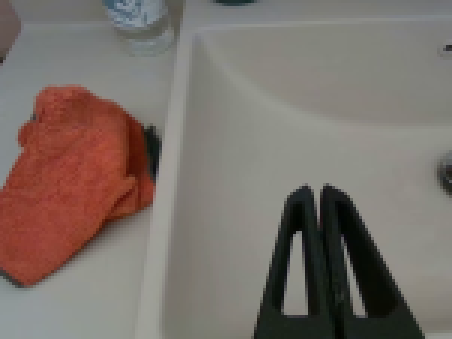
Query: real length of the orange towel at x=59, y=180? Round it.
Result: 16 cm
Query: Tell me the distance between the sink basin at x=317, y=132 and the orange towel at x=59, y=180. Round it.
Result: 28 cm
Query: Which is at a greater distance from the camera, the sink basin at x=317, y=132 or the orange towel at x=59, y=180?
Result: the sink basin
